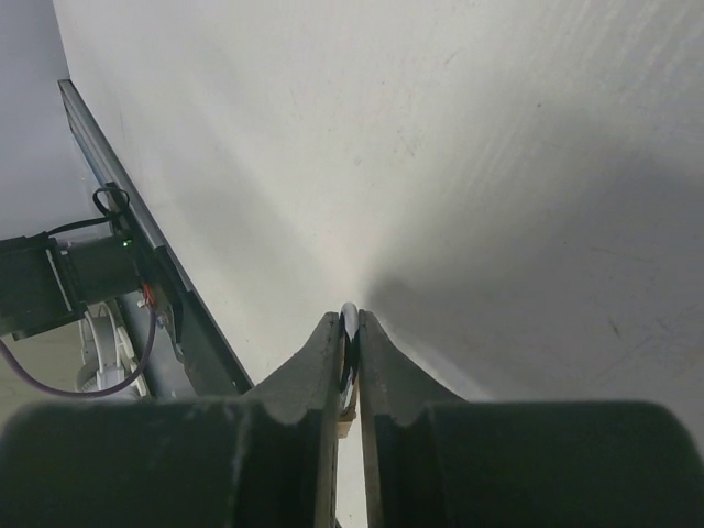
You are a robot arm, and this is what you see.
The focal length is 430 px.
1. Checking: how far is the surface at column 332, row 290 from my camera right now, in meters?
Roughly 0.172 meters from the viewpoint.
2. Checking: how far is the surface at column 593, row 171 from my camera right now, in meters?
Roughly 0.081 meters from the viewpoint.
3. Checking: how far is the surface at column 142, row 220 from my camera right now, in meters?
Roughly 0.413 meters from the viewpoint.
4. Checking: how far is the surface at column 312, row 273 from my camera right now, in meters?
Roughly 0.180 meters from the viewpoint.
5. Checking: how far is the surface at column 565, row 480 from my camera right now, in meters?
Roughly 0.030 meters from the viewpoint.
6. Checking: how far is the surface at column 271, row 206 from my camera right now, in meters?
Roughly 0.192 meters from the viewpoint.
